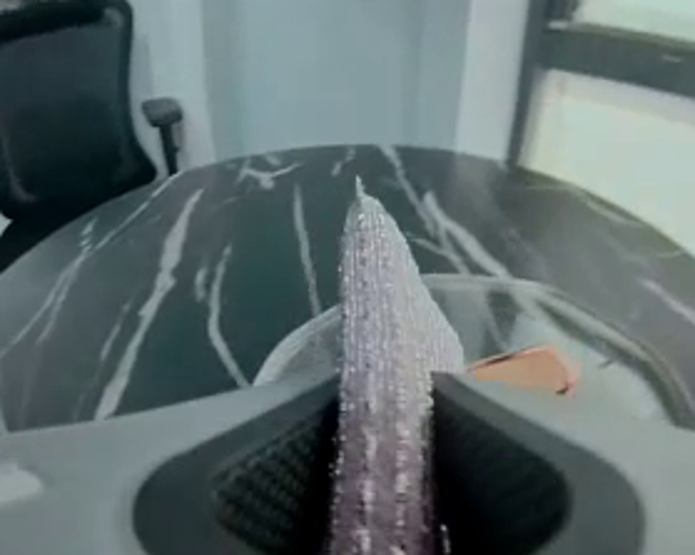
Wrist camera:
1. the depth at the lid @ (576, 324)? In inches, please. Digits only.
11.2
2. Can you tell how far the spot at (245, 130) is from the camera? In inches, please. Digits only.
42.7
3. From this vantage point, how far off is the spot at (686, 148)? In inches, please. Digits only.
21.8
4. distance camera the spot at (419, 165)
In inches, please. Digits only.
21.5
